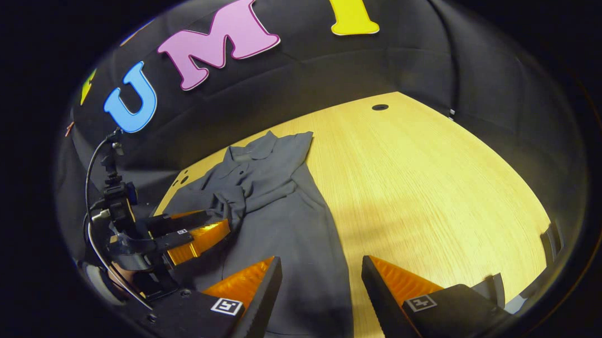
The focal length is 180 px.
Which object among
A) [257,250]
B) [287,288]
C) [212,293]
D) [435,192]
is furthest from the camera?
[257,250]

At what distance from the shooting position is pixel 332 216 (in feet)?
0.81

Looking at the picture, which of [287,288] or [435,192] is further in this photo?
[435,192]

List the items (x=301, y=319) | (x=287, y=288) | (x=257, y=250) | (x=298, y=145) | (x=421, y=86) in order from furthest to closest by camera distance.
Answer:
(x=421, y=86) > (x=298, y=145) > (x=257, y=250) > (x=287, y=288) > (x=301, y=319)

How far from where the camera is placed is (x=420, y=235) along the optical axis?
0.18m

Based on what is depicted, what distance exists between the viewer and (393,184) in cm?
26.4

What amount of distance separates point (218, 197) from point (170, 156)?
539 millimetres

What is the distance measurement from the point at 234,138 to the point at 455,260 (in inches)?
30.95

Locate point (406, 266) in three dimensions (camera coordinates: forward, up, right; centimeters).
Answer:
(15.3, -12.8, 12.2)

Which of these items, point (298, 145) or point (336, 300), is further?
point (298, 145)

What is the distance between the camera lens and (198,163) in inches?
30.53

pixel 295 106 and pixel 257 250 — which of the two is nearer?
pixel 257 250

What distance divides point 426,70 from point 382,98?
0.24 metres

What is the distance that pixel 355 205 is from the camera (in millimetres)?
262

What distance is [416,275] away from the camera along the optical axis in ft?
0.26

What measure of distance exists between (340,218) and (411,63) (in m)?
0.67

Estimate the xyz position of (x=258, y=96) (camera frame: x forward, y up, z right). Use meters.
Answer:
(0.564, 0.288, -0.152)

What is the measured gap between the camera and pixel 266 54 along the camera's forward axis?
437 mm

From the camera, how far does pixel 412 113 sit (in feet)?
1.39

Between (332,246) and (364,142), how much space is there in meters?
0.28

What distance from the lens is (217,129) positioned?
2.118 feet

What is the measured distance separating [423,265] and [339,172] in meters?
0.24

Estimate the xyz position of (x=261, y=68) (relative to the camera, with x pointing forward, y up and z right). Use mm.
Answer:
(476, 366, -132)
